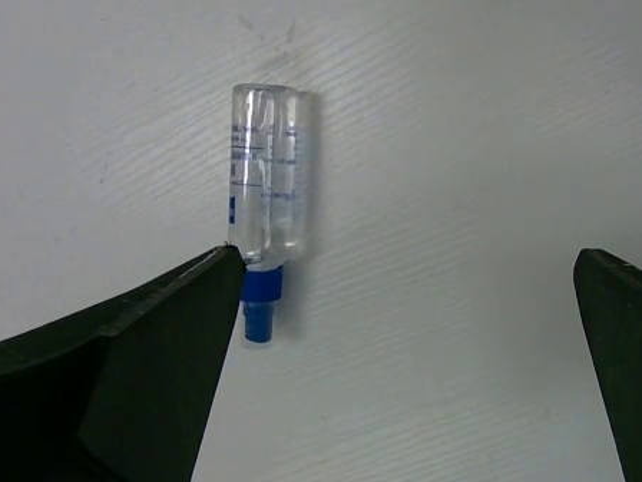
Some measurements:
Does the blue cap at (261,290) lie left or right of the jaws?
left
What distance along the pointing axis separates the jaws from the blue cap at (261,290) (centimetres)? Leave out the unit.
5.8
